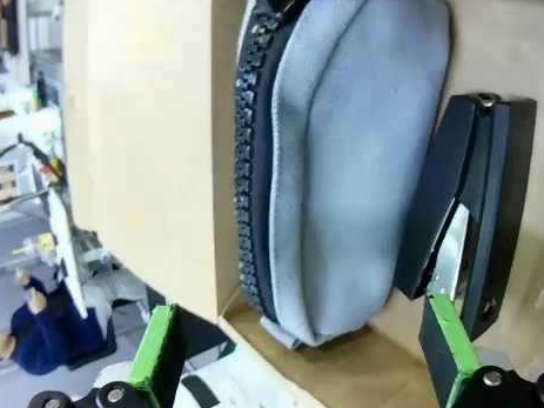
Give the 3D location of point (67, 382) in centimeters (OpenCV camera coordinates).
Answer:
(-135.5, 118.3, 245.5)

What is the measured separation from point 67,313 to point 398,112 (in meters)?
2.355

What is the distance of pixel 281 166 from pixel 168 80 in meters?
0.102

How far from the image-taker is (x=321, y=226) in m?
0.207

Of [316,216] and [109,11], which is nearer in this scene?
[316,216]

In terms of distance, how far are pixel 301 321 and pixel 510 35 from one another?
0.575ft

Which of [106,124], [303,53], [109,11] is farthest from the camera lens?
[106,124]

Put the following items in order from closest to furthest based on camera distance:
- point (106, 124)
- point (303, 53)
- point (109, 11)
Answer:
1. point (303, 53)
2. point (109, 11)
3. point (106, 124)

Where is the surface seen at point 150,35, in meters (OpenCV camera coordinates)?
(-0.073, -0.101, 0.239)

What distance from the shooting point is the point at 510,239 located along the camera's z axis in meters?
0.184

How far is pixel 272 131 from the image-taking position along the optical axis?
0.586 feet

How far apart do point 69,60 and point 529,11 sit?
0.345 meters

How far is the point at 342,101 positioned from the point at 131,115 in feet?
0.542

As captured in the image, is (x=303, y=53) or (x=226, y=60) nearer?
(x=303, y=53)

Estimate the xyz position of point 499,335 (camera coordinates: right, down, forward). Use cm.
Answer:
(12.6, 7.3, 20.7)

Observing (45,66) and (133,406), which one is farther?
(45,66)

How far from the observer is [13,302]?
3653mm

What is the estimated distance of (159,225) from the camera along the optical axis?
29.1cm

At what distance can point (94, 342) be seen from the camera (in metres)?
2.180

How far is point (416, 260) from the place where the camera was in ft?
0.710

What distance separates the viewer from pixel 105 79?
29.5 centimetres

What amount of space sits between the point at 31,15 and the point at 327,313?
1765mm

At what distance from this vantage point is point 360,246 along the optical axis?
0.221 meters
